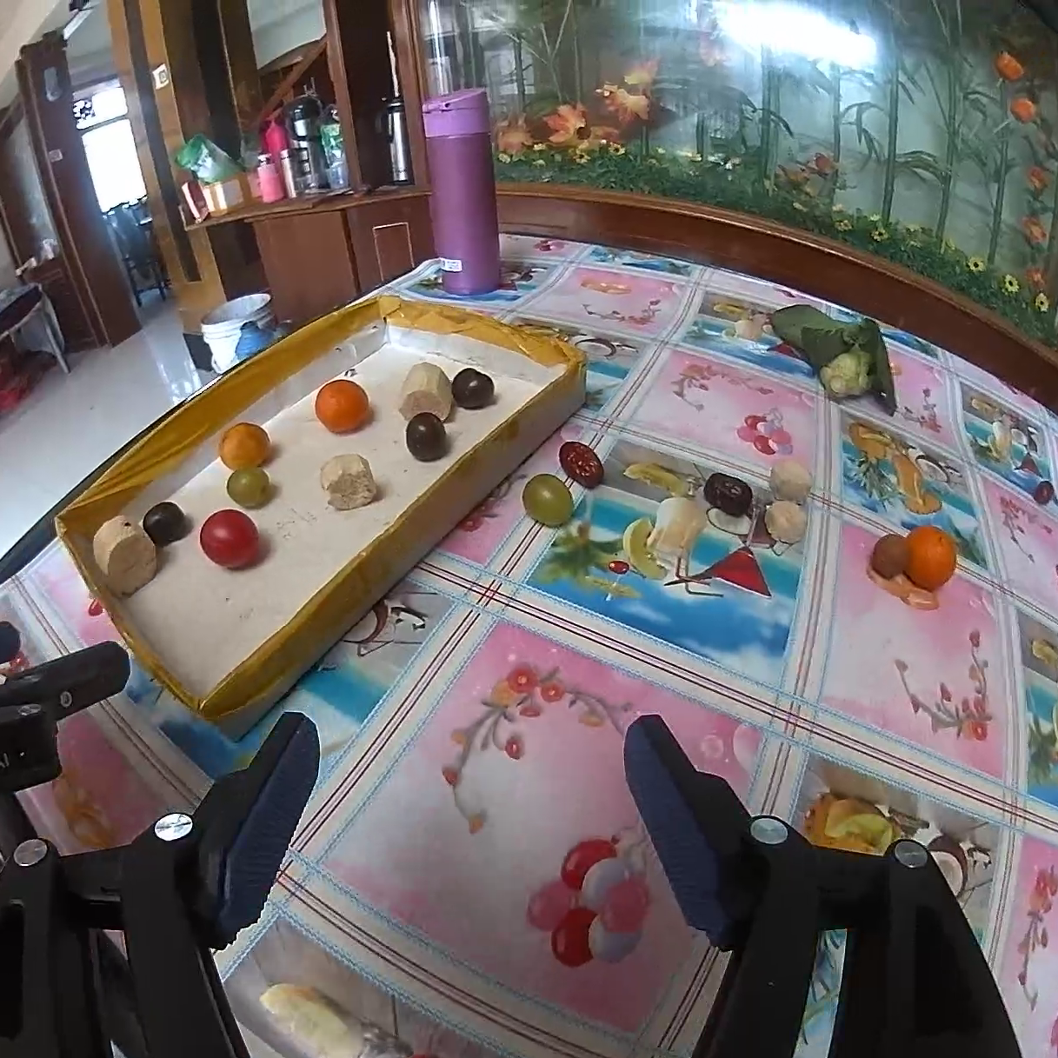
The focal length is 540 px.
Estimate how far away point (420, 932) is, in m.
0.147
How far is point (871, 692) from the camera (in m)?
0.185
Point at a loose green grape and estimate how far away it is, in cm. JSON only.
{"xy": [547, 499], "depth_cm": 25.5}
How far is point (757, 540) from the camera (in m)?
0.246
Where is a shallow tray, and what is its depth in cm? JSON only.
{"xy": [261, 691], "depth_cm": 19.5}
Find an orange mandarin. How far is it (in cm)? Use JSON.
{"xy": [243, 445], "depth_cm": 29.8}
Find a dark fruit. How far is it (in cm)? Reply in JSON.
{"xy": [426, 435], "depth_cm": 29.2}
